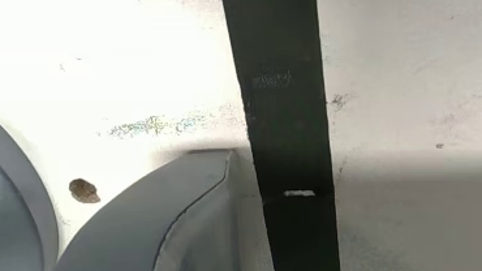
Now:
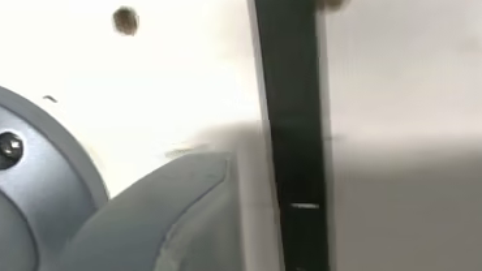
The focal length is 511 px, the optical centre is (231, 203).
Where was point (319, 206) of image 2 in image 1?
[315, 194]
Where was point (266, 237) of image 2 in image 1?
[250, 234]
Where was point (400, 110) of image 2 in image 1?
[430, 59]
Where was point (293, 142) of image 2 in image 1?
[278, 110]
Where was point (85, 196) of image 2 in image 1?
[7, 190]
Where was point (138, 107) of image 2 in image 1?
[62, 69]
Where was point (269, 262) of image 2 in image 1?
[255, 263]
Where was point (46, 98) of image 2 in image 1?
out of view
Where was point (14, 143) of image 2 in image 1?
out of view
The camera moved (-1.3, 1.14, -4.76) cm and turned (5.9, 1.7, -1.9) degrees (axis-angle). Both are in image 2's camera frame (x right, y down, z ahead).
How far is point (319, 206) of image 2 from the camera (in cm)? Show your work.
In image 1: (315, 194)
Lens distortion: small
With the camera's turn undone = (315, 194) rotated by (-5.9, -1.7, 1.9) degrees = (299, 249)
Shift in y = 249 − 206 = 43 px
Pixels from centre = 249 − 203 = 46 px
Depth = (focal length × move down − pixels from centre × move ahead) / shift = (511 × 1.14 − 46 × (-4.76)) / 43 = (582.54 − (-218.96)) / 43 = 801.5 / 43 = 18.6 cm
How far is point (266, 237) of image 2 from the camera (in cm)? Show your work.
In image 1: (250, 234)
Lens distortion: small
With the camera's turn undone = (250, 234) rotated by (-5.9, -1.7, 1.9) degrees = (233, 288)
Shift in y = 288 − 237 = 51 px
Pixels from centre = 288 − 203 = 85 px
Depth = (focal length × move down − pixels from centre × move ahead) / shift = (511 × 1.14 − 85 × (-4.76)) / 51 = (582.54 − (-404.6)) / 51 = 987.14 / 51 = 19.4 cm
